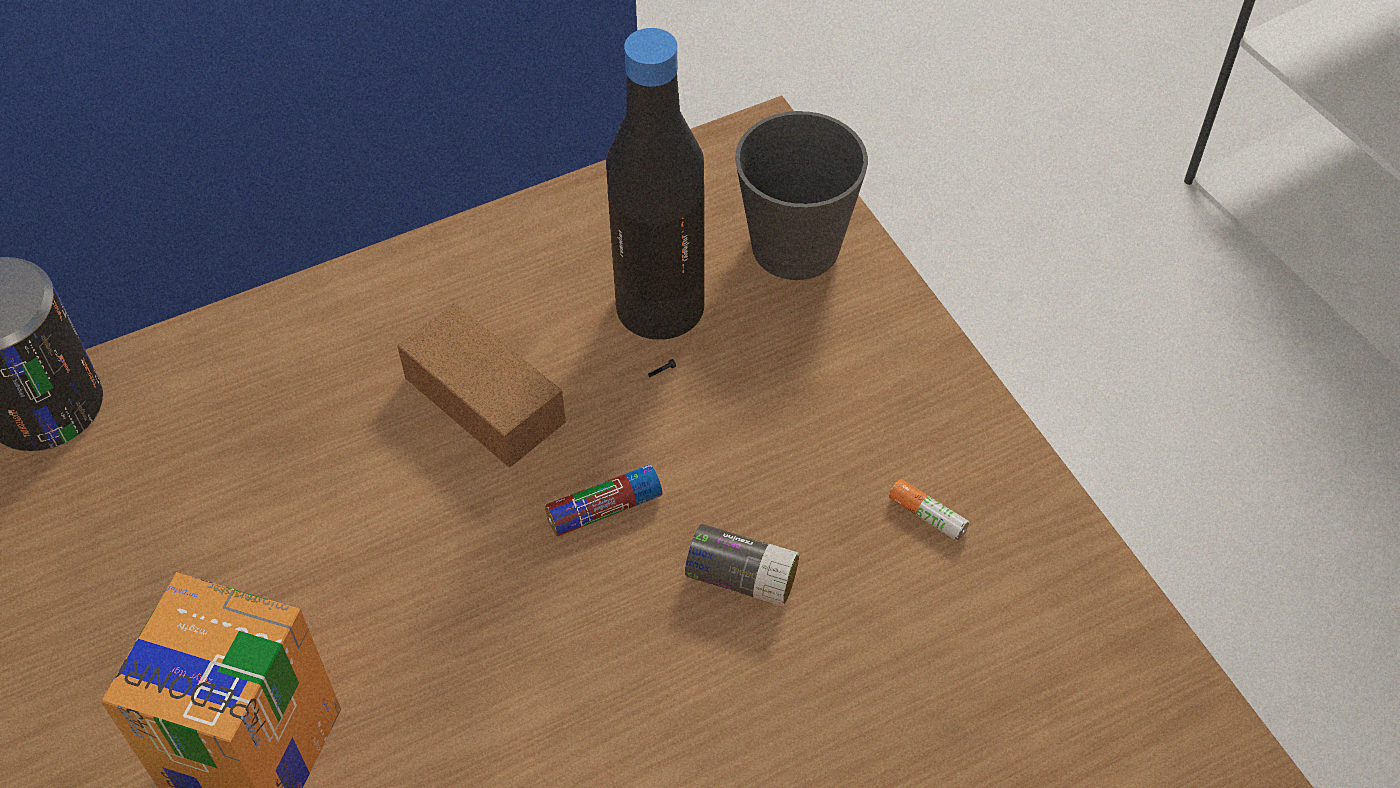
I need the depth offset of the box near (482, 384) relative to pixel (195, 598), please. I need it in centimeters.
approx. 18.3 cm
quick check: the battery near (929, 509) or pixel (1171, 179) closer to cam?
the battery near (929, 509)
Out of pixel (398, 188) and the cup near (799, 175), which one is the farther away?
pixel (398, 188)
